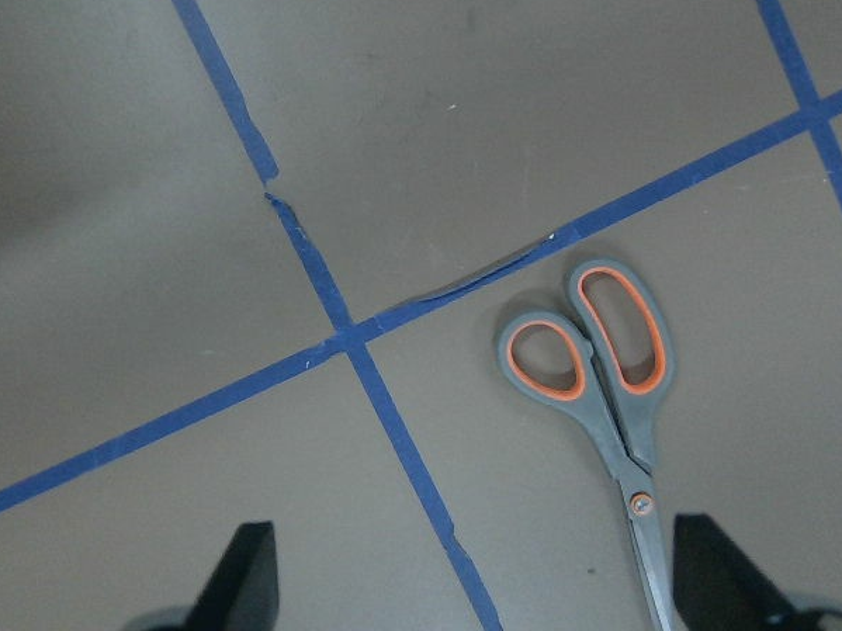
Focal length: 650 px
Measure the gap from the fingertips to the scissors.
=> Roughly 170 mm.
